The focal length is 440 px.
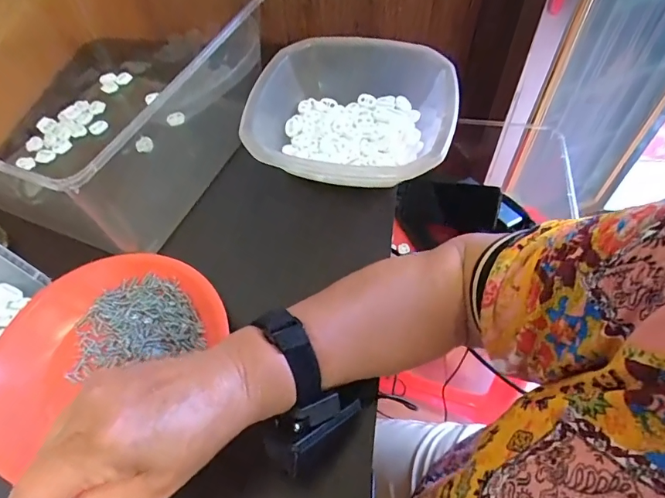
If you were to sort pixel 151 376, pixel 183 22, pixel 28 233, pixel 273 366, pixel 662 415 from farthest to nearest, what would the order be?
pixel 183 22 → pixel 28 233 → pixel 273 366 → pixel 151 376 → pixel 662 415

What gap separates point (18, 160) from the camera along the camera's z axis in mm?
515

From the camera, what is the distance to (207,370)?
0.27m

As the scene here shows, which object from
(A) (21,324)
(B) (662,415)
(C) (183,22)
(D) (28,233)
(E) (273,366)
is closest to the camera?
(B) (662,415)

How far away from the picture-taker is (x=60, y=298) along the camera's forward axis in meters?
0.39

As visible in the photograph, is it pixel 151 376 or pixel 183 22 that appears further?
pixel 183 22

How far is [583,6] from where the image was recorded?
23.00 inches

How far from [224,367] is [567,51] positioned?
67.2 cm

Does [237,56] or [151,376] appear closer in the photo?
[151,376]

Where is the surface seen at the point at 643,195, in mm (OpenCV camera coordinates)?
(1002, -173, 1413)

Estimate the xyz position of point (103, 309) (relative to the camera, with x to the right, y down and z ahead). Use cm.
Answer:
(-21.0, 5.6, 40.2)

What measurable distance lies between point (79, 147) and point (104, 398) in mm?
420

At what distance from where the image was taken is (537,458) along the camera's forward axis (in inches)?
9.01

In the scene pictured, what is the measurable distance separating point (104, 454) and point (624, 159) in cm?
119.8

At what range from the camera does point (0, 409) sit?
33.9 cm

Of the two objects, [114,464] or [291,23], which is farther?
[291,23]

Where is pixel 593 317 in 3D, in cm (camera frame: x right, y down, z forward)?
(14.5, 3.8, 24.4)

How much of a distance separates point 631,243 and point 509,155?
0.65 m

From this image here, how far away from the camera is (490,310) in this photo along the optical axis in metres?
0.31

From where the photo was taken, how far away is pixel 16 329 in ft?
1.21

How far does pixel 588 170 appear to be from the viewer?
1.01m

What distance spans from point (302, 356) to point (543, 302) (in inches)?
6.18

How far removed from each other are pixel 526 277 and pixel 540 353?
50 millimetres
